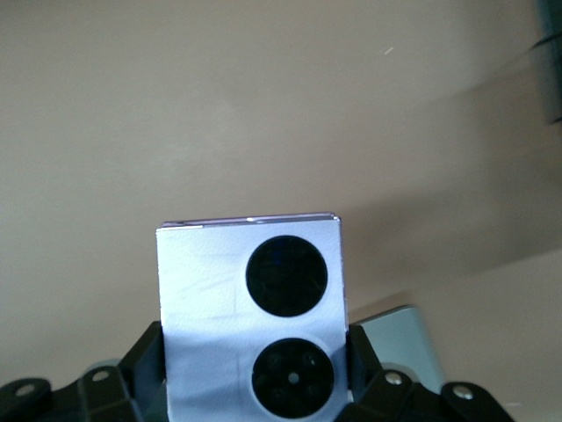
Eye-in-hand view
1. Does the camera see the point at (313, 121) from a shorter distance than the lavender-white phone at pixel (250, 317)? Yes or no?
No.
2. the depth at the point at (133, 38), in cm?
39.6 cm.
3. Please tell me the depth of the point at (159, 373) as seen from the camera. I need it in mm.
138 mm.
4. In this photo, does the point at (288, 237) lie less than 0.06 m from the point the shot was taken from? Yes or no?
No.
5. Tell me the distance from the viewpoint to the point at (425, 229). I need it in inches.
16.2 in.
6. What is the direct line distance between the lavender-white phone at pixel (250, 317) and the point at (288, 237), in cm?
3.5 cm.
